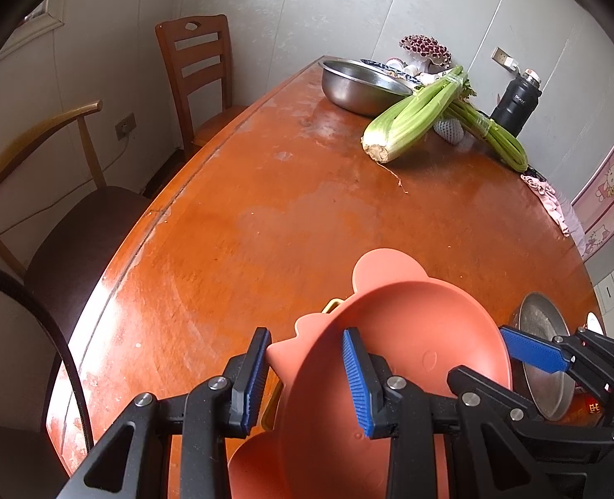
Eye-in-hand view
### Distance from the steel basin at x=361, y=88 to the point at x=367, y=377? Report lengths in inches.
About 14.8 inches

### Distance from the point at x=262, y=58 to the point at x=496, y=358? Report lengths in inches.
About 47.5 inches

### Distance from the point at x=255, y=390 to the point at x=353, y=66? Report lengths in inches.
About 20.9 inches

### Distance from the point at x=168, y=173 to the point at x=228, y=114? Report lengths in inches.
About 19.0 inches

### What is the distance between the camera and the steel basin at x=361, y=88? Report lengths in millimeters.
About 316 millimeters

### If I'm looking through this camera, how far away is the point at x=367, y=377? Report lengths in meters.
About 0.079 meters

